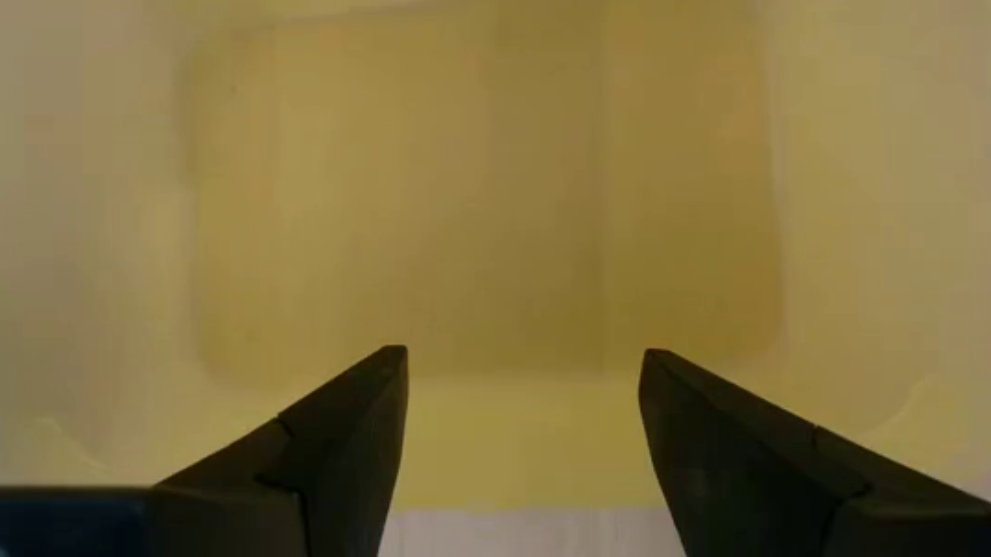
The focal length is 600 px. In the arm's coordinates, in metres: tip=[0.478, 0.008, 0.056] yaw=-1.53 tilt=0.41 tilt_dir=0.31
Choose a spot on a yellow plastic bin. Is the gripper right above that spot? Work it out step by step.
Yellow plastic bin: at (530, 155)
Where the gripper would land: (533, 353)
Gap right in the image ≈ -0.001 m
Gap up in the image ≈ 0.055 m
Image right, in the arm's axes = (cos(yaw), sin(yaw)) = (cos(-1.53), sin(-1.53)) = (0.041, -0.999)
Image up, in the arm's axes = (-sin(yaw), cos(yaw)) = (0.999, 0.041)
Move = gap right × image right + gap up × image up = -0.001 × (0.041, -0.999) + 0.055 × (0.999, 0.041) = (0.055, 0.003) m
Target = tip + move = (0.478, 0.008) + (0.055, 0.003) = (0.533, 0.011) m
Length of the move = √(0.055² + 0.003²) = 0.055 m
Lined up (within 0.02 m)? 0.055 ≥ 0.02, so no
